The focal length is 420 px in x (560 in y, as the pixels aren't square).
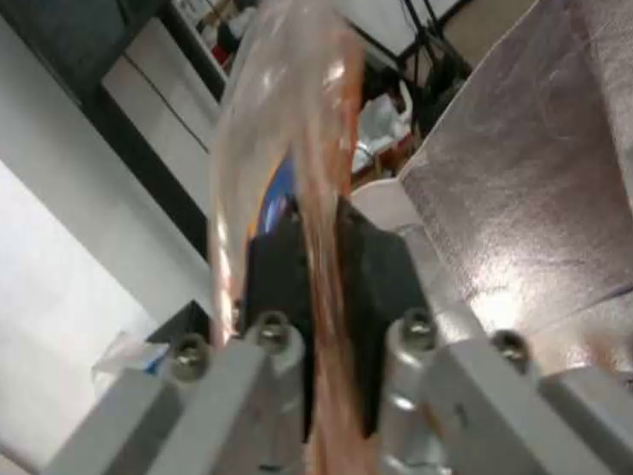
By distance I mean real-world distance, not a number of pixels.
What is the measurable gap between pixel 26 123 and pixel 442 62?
190.6 cm

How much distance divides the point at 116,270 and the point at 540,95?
2.397ft

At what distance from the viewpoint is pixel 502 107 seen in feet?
0.712

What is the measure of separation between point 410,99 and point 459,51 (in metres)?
0.507

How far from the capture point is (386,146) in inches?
72.58

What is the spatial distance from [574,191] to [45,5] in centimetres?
72.5

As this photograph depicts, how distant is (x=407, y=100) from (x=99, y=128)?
1759mm

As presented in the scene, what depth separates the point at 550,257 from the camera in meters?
0.268

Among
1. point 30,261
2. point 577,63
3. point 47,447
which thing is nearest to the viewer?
point 577,63

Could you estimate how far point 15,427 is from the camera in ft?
3.009

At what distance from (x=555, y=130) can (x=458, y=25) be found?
269.3cm

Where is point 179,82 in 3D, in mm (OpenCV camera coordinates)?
(-399, -339, 1173)

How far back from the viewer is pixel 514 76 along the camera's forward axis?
0.688 ft

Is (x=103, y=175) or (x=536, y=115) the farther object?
(x=103, y=175)

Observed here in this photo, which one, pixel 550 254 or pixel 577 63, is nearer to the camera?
pixel 577 63

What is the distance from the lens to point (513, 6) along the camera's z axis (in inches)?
93.14

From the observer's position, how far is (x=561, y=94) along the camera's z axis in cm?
21.8

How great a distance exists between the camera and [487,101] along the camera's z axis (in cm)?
21.3

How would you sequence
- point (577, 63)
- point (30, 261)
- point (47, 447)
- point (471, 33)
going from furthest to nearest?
1. point (471, 33)
2. point (47, 447)
3. point (30, 261)
4. point (577, 63)

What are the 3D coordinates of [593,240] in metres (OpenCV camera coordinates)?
(0.164, 0.001, 0.260)

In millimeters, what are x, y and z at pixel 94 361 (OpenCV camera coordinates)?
(-461, 193, 831)

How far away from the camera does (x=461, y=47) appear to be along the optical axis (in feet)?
8.117

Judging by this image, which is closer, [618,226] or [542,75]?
[542,75]
